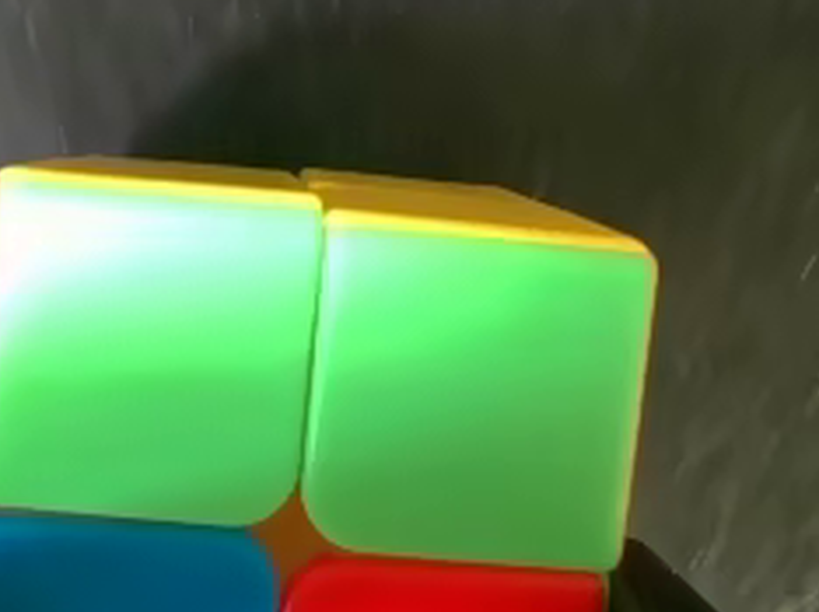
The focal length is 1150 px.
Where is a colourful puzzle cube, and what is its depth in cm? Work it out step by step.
Pixel: (484, 295)
Opposite edges: (315, 360), (639, 387)
Size in pixels = √((639 - 315)² + (387 - 360)²) = 325 px
True size ≈ 2.3 cm
Distance = focal length × true size / size in pixels = 1150 × 2.3 / 325 = 8.1 cm
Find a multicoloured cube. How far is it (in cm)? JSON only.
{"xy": [306, 382], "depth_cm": 7.8}
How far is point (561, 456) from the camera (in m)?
0.079
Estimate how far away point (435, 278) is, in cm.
7.9
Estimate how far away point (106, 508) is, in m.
0.078
